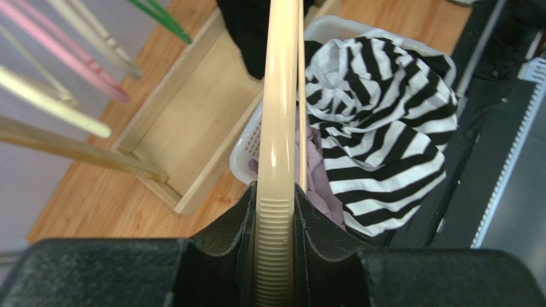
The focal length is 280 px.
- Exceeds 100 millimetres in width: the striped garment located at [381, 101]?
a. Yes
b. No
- a
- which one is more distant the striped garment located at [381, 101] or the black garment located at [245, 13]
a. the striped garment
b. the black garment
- b
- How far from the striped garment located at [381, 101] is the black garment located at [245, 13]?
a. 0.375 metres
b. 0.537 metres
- a
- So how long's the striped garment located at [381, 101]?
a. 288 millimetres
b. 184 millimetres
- a
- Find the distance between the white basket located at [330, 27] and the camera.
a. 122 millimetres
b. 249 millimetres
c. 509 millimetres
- c
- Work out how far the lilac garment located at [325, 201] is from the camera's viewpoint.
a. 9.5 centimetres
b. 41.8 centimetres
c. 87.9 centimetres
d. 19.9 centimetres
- b
